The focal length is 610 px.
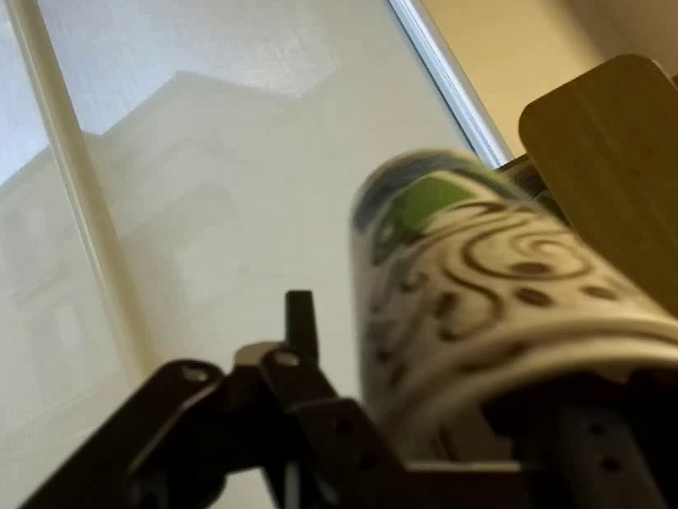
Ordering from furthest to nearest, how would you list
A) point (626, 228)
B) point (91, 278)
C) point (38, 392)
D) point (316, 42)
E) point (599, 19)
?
point (599, 19), point (316, 42), point (91, 278), point (38, 392), point (626, 228)

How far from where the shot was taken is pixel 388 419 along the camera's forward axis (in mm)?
122

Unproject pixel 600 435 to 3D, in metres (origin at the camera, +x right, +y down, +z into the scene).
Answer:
(0.040, 0.028, 0.099)

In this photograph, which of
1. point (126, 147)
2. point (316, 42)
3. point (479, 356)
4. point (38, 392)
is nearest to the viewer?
point (479, 356)

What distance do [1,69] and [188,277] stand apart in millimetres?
534

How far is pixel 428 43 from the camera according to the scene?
1.492 meters

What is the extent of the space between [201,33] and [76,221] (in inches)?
20.42

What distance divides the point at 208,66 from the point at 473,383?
1249mm

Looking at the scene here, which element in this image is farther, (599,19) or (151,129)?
(599,19)

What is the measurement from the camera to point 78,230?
1015 millimetres

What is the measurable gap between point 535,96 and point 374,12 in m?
0.438

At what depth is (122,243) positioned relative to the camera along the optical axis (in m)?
1.035

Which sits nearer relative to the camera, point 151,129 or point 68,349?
point 68,349

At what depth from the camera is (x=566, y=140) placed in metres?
0.416

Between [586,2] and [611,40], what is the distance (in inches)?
5.15

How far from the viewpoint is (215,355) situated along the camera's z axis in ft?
3.327

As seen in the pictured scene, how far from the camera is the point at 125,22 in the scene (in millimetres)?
1221

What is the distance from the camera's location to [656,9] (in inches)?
65.11

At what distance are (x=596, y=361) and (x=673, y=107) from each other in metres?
0.354

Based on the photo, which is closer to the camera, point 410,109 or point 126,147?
point 126,147

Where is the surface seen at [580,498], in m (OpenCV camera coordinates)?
(0.031, 0.032, 0.082)

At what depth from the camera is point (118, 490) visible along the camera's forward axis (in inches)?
3.33

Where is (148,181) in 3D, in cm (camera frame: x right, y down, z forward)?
(-35.7, -13.7, 110.1)
